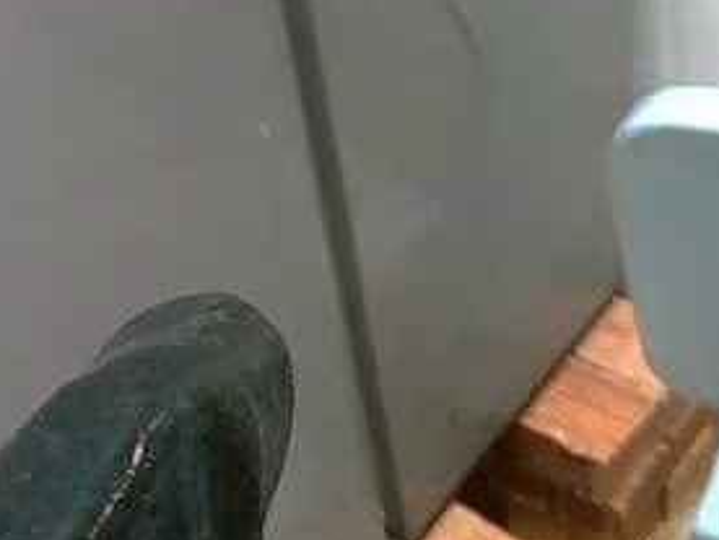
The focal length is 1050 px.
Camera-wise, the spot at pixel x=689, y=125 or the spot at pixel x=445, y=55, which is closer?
the spot at pixel x=689, y=125
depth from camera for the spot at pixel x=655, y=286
roughly 42.9 centimeters
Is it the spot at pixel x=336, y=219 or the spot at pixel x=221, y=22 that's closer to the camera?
the spot at pixel x=221, y=22
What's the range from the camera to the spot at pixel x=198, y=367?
roughly 8.4 centimeters
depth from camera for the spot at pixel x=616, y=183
roughly 40.1 centimeters
